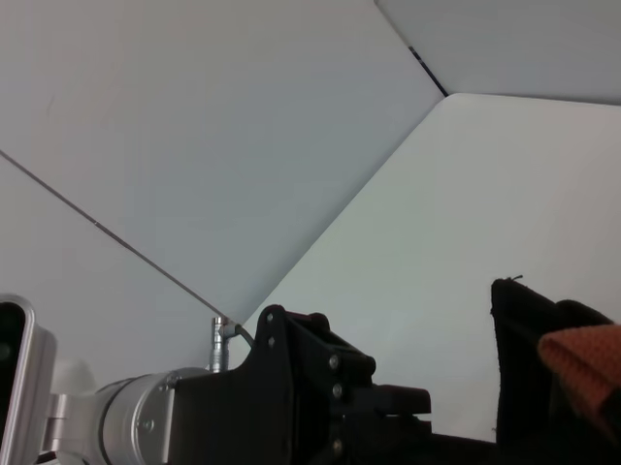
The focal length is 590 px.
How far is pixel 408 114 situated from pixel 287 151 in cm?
16.9

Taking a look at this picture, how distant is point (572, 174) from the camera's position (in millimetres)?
509

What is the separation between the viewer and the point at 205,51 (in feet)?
2.054

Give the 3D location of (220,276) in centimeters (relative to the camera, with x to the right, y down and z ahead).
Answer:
(-11.6, 5.2, 70.7)

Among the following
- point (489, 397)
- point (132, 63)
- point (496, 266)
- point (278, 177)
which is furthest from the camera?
point (278, 177)

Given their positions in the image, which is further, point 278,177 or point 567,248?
point 278,177

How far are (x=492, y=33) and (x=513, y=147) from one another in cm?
11.3

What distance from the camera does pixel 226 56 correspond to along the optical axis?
637 millimetres

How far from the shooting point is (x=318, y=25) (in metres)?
0.668

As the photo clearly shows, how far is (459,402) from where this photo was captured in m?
0.443

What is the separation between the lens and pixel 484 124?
652 millimetres

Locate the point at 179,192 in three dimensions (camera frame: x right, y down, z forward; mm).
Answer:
(-153, -46, 657)

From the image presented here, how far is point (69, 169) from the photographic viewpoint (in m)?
0.603

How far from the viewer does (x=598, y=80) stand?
0.522 m

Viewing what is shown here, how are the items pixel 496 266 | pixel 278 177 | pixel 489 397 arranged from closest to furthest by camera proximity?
pixel 489 397
pixel 496 266
pixel 278 177

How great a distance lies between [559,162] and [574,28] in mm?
114

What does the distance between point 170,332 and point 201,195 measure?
0.171 meters

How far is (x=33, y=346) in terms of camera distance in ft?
0.839

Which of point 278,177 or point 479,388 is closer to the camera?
point 479,388

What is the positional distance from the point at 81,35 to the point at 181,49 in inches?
3.83

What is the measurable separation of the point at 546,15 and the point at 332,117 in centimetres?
27.8

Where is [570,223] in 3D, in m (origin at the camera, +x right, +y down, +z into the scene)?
(0.203, -0.008, 0.476)
